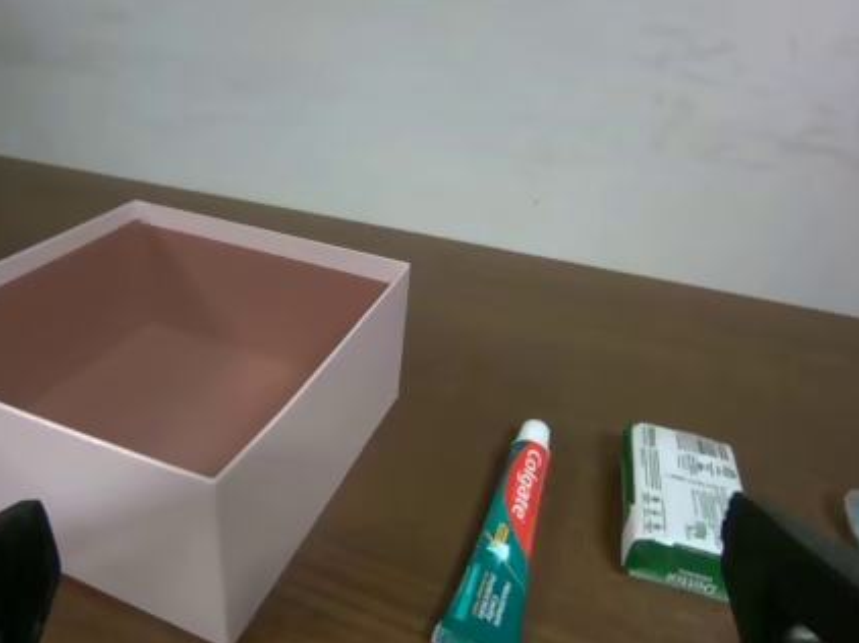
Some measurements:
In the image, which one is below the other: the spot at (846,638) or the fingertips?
The spot at (846,638).
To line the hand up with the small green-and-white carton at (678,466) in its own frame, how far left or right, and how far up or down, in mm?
Right by 152 millimeters, down by 144 millimeters.
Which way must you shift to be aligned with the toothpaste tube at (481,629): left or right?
Right.
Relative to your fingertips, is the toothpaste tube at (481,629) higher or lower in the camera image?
Lower.
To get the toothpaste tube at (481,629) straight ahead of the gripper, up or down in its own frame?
Down.
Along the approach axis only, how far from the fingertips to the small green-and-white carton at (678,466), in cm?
19.3 centimeters.
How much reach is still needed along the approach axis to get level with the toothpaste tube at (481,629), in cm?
11.3 centimeters.
